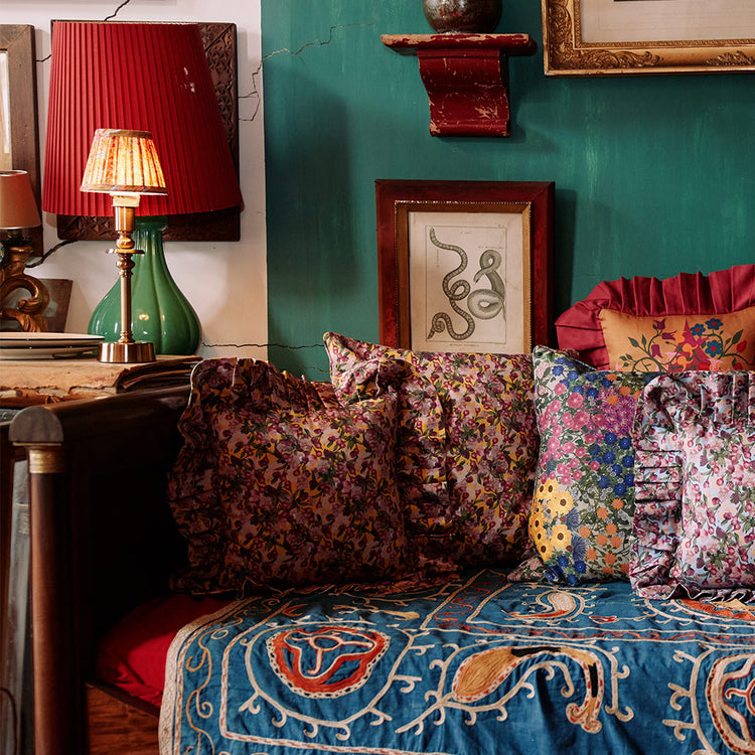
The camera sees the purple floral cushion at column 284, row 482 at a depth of 2.3 meters.
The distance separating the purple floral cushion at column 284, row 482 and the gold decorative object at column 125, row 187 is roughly 0.7 meters.
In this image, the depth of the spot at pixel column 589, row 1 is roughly 2.8 meters.
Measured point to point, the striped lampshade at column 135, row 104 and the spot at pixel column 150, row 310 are 0.4 meters apart.
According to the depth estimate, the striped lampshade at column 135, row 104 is 2.6 meters from the camera.
